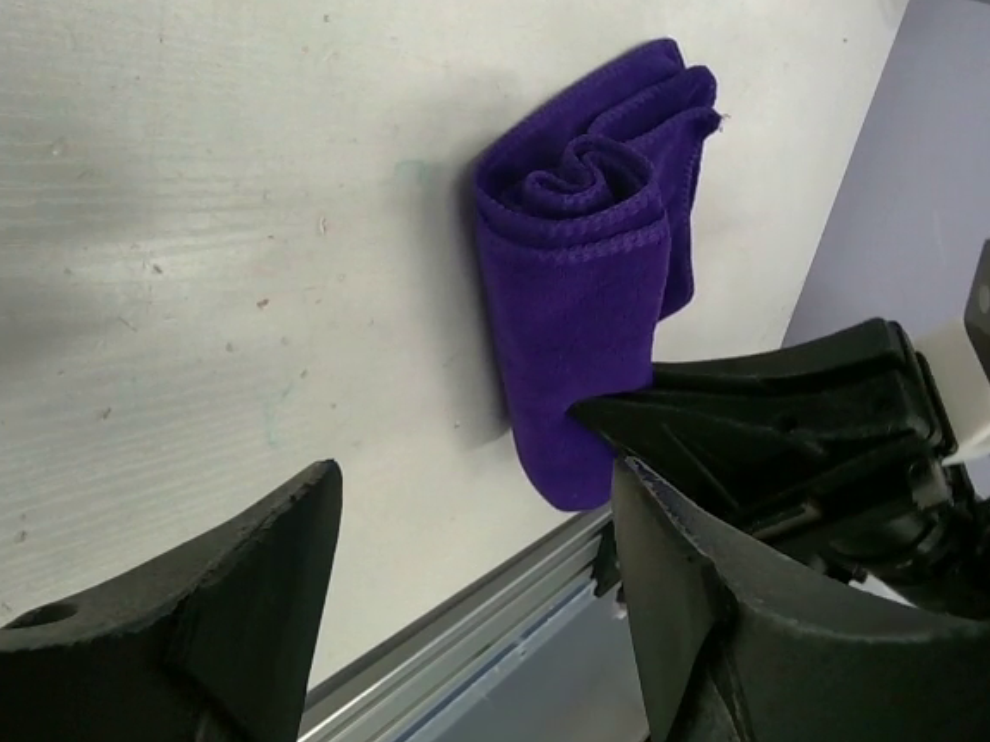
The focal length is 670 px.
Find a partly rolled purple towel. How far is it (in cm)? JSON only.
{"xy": [600, 262], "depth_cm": 21.7}
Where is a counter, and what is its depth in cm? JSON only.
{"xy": [212, 193], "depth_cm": 17.0}
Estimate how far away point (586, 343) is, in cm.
24.1
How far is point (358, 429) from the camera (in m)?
0.248
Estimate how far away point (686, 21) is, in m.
0.309
